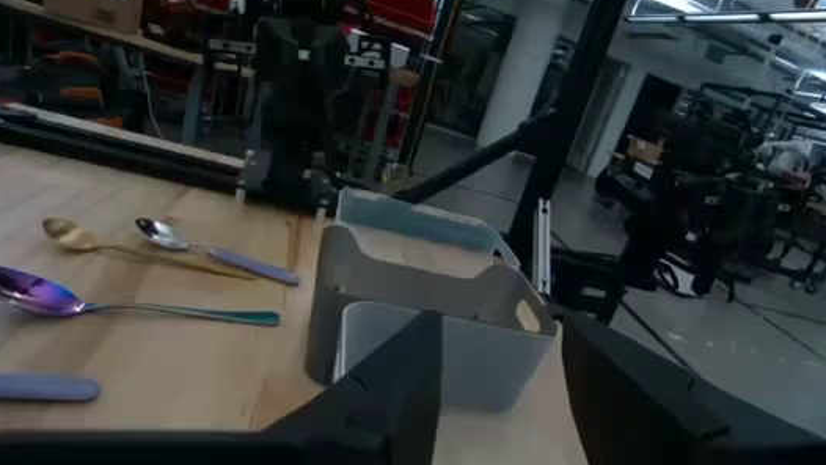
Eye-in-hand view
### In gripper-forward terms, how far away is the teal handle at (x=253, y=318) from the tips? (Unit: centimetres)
about 30 centimetres

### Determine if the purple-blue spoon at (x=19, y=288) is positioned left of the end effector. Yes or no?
yes

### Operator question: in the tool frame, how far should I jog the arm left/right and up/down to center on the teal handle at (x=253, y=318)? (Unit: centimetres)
19 centimetres to the left, 15 centimetres down

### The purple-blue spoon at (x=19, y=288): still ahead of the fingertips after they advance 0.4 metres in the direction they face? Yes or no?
no

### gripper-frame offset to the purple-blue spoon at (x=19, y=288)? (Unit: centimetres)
32 centimetres to the left, 9 centimetres down, 22 centimetres forward

